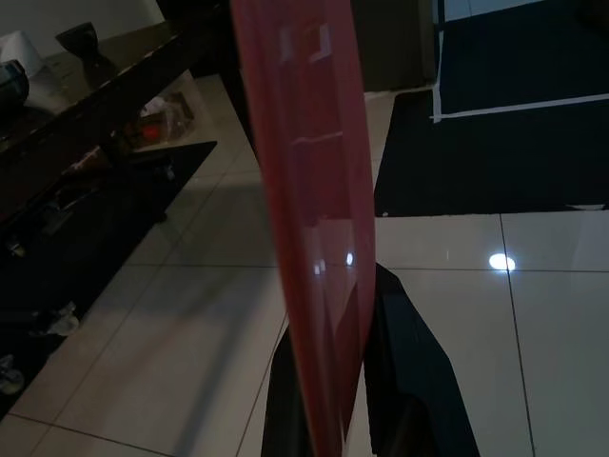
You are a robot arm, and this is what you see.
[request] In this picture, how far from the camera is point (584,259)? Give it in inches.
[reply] Roughly 35.1 in
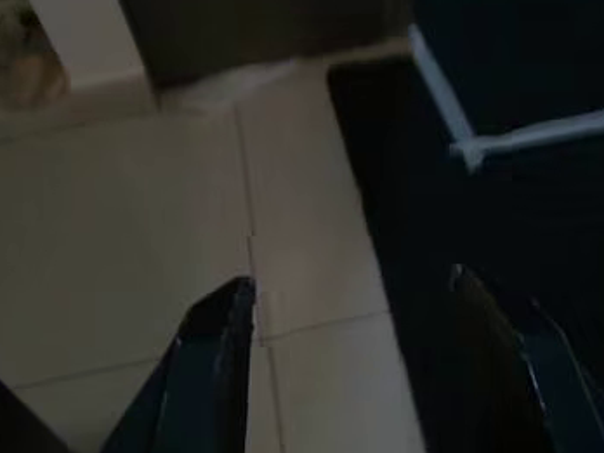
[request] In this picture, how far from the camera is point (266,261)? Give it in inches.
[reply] Roughly 40.4 in
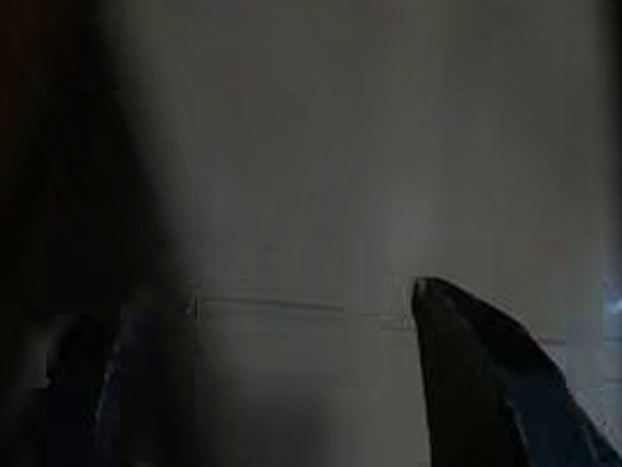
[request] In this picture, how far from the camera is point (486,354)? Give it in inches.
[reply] Roughly 3.6 in
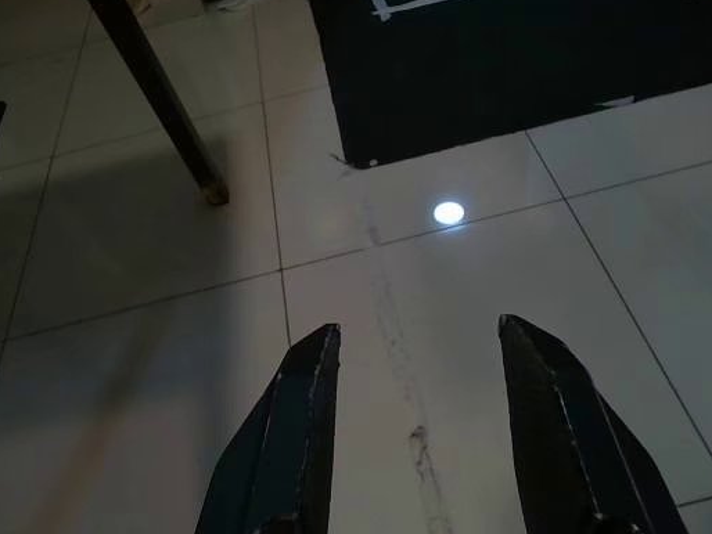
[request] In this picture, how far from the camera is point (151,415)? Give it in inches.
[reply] Roughly 36.6 in
